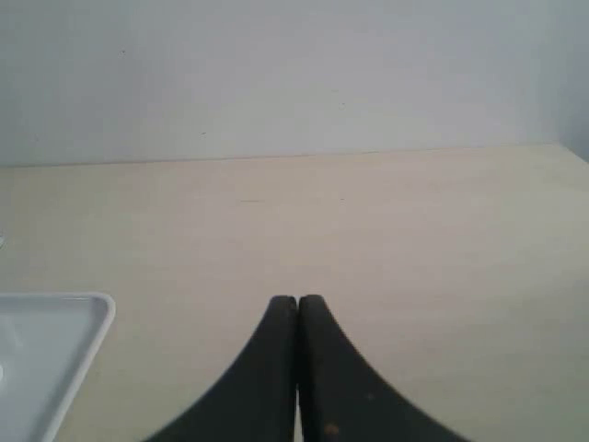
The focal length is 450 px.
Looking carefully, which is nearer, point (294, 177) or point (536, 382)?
point (536, 382)

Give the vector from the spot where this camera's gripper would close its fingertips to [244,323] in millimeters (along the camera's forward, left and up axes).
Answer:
(265, 43, -69)

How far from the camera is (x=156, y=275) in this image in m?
0.45

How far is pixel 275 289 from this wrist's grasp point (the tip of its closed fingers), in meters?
0.31

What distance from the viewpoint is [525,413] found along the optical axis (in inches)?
12.06

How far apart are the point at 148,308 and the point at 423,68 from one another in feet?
1.53

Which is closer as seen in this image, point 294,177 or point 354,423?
point 354,423

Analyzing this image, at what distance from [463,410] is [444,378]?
0.03 meters

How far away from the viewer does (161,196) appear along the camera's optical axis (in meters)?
0.59

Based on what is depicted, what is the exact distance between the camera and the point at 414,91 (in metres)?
0.64

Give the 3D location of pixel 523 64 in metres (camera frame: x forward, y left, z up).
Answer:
(0.623, -0.313, 0.188)

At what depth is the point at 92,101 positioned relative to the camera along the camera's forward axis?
0.64 metres

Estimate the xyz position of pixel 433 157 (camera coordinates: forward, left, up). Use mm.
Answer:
(662, -203, 67)

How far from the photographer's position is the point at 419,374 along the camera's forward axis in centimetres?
33.7

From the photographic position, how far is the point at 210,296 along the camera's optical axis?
418 mm

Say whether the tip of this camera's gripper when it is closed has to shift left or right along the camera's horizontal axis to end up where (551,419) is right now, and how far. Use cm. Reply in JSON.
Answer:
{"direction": "right", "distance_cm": 16.9}

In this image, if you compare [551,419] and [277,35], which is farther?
[277,35]

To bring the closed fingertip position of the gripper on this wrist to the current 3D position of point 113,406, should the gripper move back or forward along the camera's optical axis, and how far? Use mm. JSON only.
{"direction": "forward", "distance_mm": 201}

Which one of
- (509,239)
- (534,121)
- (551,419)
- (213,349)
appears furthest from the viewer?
(534,121)

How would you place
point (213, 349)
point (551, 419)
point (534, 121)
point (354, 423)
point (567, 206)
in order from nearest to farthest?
point (354, 423), point (551, 419), point (213, 349), point (567, 206), point (534, 121)

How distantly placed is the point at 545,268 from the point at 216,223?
343 mm

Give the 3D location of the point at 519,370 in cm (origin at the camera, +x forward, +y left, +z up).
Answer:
(33.7, -16.6, -12.3)

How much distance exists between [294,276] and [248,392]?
0.37m

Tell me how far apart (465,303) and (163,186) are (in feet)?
1.32

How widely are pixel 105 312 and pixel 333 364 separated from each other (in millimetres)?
359

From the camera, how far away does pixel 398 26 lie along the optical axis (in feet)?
1.94

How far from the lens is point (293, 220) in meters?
0.53
